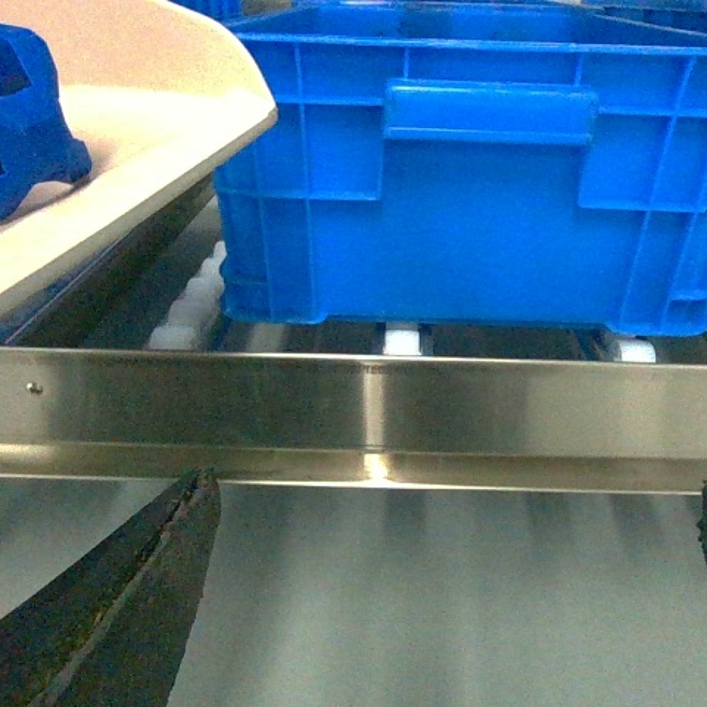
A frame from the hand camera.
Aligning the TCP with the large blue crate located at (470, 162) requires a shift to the right.
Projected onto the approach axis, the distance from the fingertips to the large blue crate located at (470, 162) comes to 25.0 cm.
